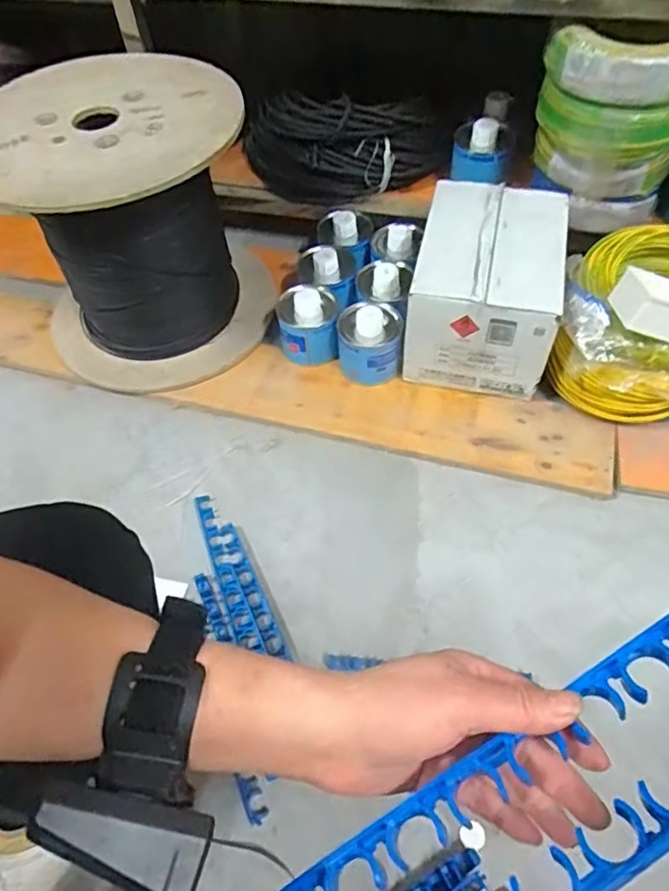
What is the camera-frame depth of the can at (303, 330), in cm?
96.7
